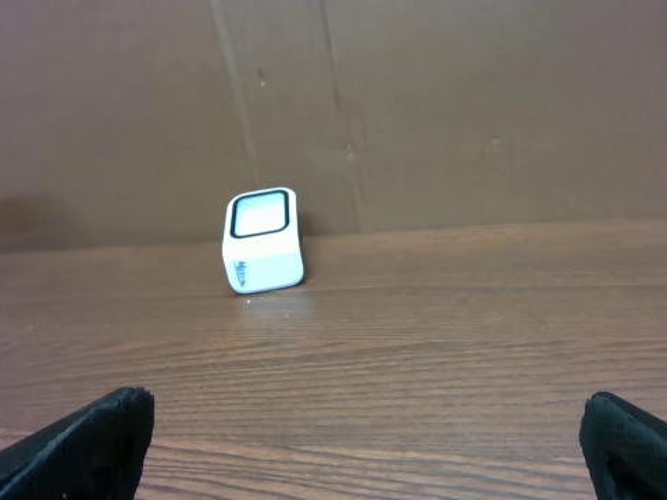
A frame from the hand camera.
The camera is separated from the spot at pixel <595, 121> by five hundred twenty-one millimetres.
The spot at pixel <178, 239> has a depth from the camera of seven hundred sixty-one millimetres.
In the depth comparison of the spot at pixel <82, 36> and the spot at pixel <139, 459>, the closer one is the spot at pixel <139, 459>.
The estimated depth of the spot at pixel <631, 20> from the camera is four hundred sixty-six millimetres.
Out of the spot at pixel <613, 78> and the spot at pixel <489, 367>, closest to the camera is the spot at pixel <489, 367>.
